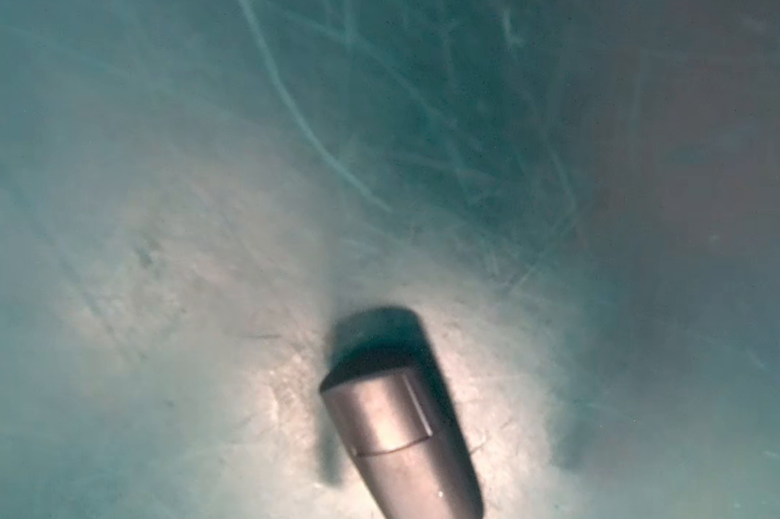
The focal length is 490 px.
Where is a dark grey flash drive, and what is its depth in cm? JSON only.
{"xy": [398, 435], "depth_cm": 8.9}
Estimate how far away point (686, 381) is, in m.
0.10
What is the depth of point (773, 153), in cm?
7.5
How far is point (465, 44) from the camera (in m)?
0.07
